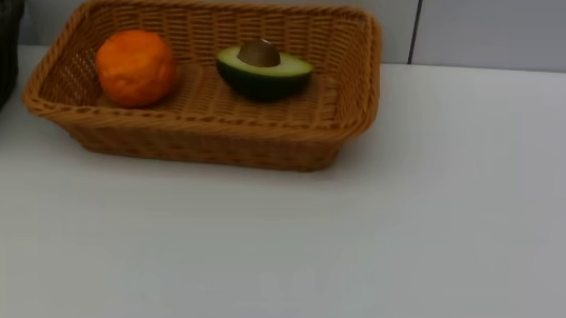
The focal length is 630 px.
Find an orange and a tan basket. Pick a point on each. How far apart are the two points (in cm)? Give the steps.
Orange: at (137, 68), depth ≈ 56.3 cm
Tan basket: at (199, 146), depth ≈ 53.6 cm
Offset in the image plane ≈ 9.2 cm
Depth offset = 56.3 - 53.6 = 2.7 cm
Distance = sqrt(offset in the image plane^2 + depth offset^2) = sqrt(9.2^2 + 2.7^2) = 9.6 cm
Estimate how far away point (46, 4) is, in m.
0.671
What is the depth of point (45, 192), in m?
0.551
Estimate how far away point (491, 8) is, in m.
0.609
